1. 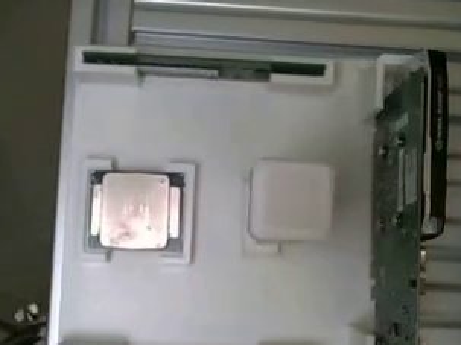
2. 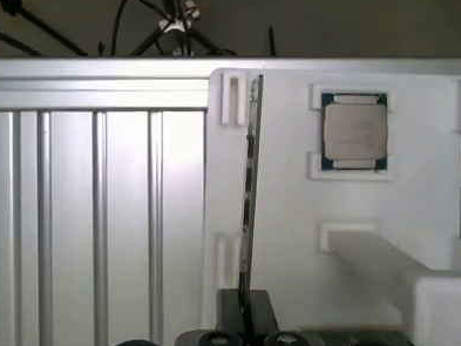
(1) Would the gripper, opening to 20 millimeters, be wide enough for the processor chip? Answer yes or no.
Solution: no
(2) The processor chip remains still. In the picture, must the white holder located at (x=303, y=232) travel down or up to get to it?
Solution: up
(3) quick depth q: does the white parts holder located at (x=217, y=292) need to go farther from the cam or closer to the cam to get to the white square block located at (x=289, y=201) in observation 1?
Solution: closer
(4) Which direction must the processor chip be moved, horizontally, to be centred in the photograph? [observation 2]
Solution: left
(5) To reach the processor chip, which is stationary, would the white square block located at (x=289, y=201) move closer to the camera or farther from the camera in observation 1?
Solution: farther
